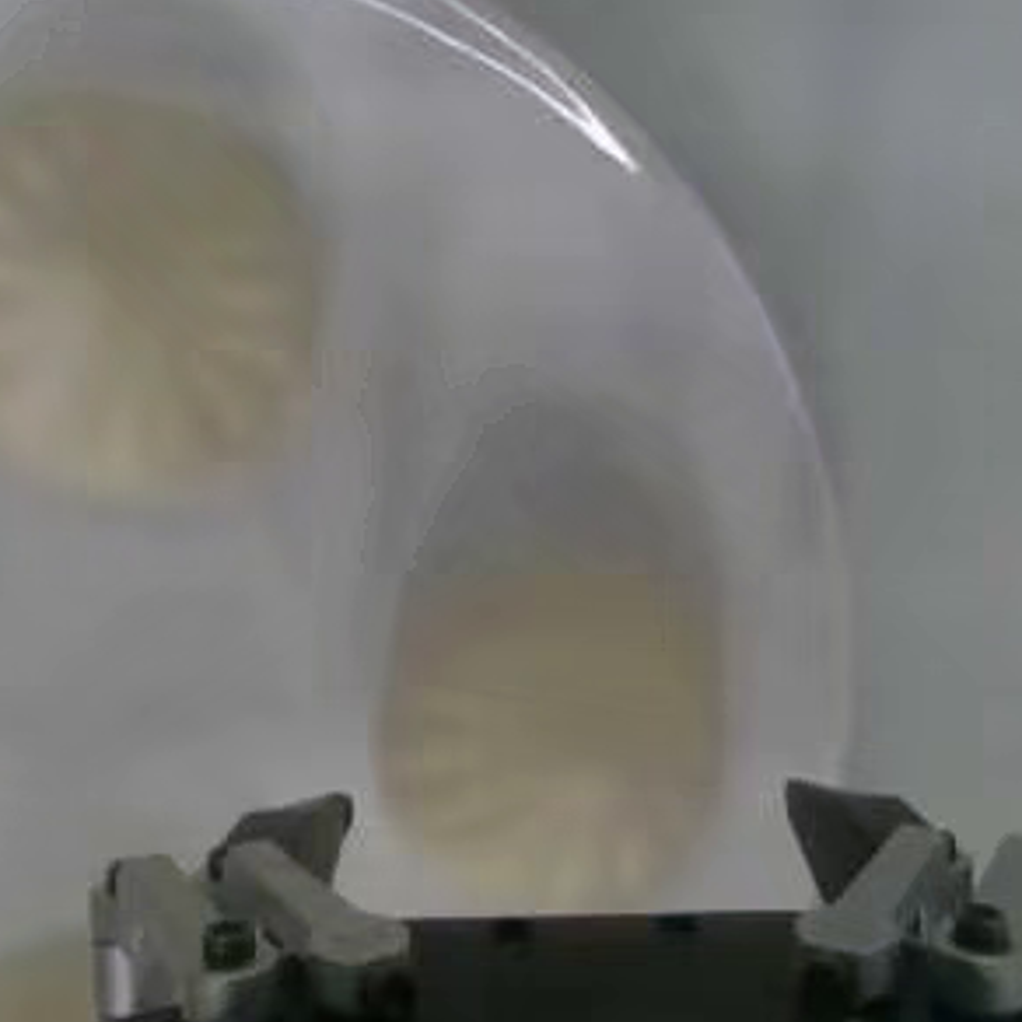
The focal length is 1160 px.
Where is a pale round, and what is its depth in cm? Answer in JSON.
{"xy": [103, 236], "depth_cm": 24.6}
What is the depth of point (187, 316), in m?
0.253
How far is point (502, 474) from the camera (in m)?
0.272
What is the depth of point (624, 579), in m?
0.278
